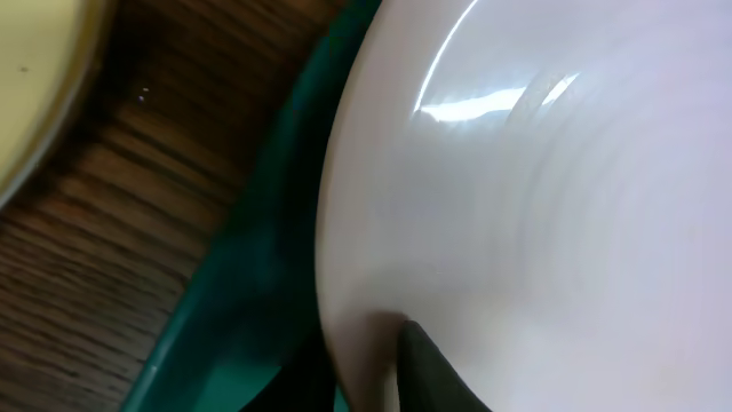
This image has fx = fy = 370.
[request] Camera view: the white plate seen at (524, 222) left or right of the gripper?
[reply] For the white plate seen at (524, 222), it's right.
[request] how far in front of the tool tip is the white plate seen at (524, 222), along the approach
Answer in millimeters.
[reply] Around 15 millimeters forward.
